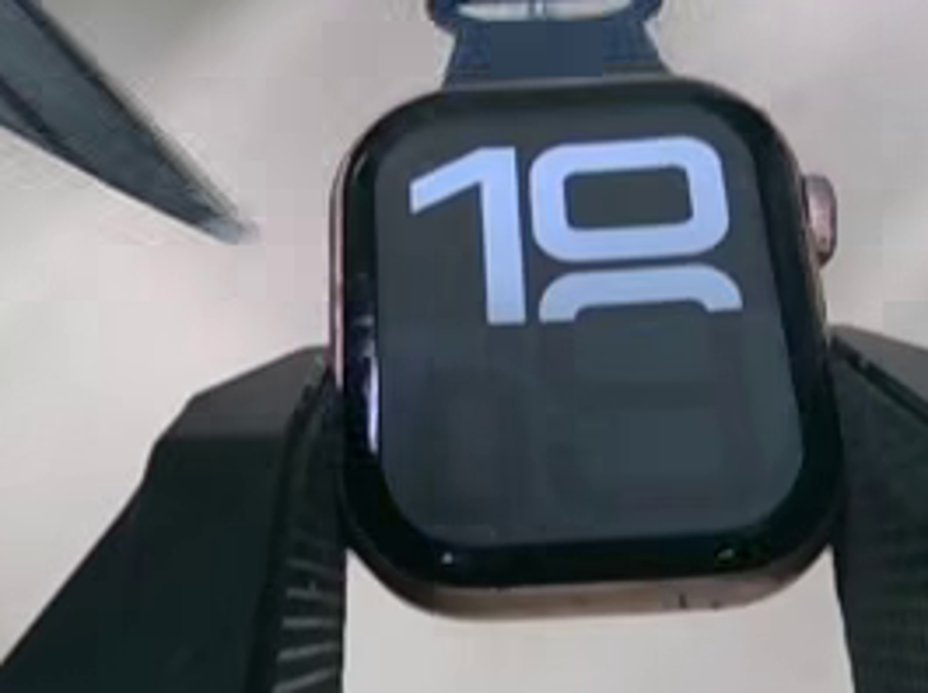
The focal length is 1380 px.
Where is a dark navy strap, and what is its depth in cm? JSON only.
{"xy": [509, 15], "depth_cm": 15.0}
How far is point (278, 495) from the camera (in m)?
0.079
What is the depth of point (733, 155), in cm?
10.1
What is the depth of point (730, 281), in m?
0.096
